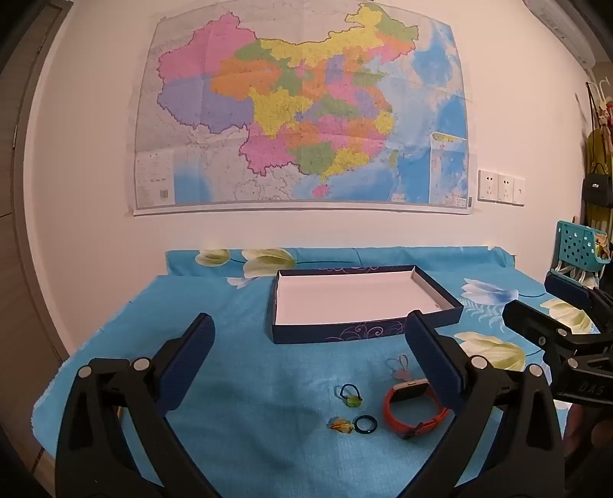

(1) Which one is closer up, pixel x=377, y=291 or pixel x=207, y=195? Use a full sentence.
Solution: Between pixel x=377, y=291 and pixel x=207, y=195, the one closer to the camera is pixel x=377, y=291.
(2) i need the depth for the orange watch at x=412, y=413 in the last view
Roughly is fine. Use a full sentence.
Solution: From where the picture was taken, the orange watch at x=412, y=413 in the last view is about 18cm away.
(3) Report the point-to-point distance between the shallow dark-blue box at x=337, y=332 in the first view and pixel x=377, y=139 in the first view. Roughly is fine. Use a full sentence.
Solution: The distance separating the shallow dark-blue box at x=337, y=332 in the first view and pixel x=377, y=139 in the first view is roughly 43cm.
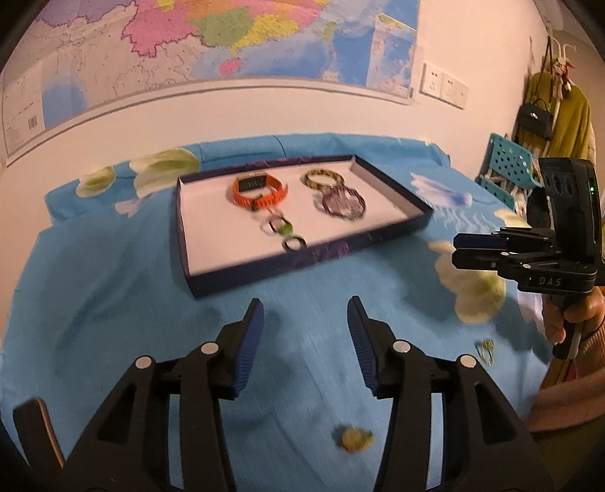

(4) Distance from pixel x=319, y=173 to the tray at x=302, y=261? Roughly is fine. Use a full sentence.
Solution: A straight line from the tray at x=302, y=261 to pixel x=319, y=173 would be 21cm long.
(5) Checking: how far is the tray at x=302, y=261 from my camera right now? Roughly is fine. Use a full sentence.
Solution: The camera sees the tray at x=302, y=261 at a depth of 21cm.
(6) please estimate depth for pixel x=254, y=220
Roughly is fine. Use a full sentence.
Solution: Seen from the camera, pixel x=254, y=220 lies at a depth of 26cm.
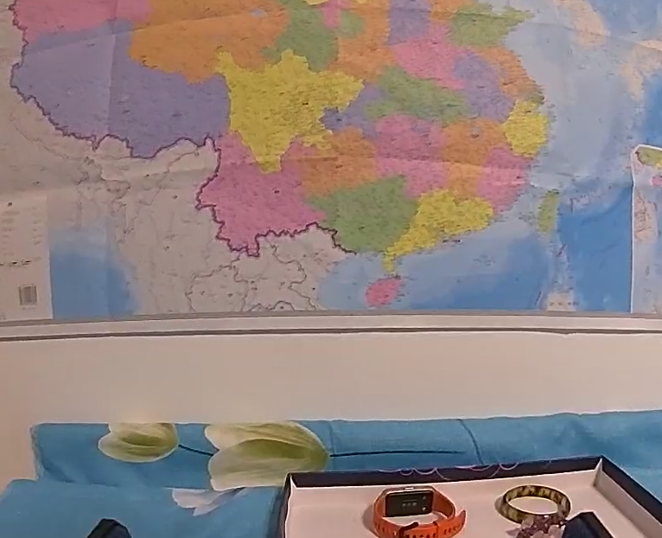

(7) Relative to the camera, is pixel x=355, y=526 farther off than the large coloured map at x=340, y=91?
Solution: No
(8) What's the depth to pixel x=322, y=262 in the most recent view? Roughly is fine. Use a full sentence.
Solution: The distance between the lens and pixel x=322, y=262 in the most recent view is 52cm.
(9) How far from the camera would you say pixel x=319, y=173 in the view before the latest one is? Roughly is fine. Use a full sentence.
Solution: The z-distance from the camera to pixel x=319, y=173 in the view before the latest one is 37cm.
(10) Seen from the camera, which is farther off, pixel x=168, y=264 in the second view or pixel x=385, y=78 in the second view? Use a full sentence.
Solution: Depth comparison of pixel x=168, y=264 in the second view and pixel x=385, y=78 in the second view: the farther is pixel x=385, y=78 in the second view.
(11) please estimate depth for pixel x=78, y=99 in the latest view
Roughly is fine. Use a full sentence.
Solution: Looking through the camera, pixel x=78, y=99 in the latest view is about 52cm away.
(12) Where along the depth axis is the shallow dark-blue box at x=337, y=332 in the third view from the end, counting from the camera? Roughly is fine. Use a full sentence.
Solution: From where the picture was taken, the shallow dark-blue box at x=337, y=332 in the third view from the end is about 30cm away.
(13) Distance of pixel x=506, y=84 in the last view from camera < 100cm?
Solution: Yes
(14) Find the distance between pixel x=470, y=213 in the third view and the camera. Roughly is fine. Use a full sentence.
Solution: The camera sees pixel x=470, y=213 in the third view at a depth of 52cm.
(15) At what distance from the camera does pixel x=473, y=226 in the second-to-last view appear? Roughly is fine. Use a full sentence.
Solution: Along the camera's viewing axis, pixel x=473, y=226 in the second-to-last view is 32cm out.
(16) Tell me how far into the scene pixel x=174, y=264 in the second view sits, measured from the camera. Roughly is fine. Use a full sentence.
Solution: The z-distance from the camera to pixel x=174, y=264 in the second view is 20cm.
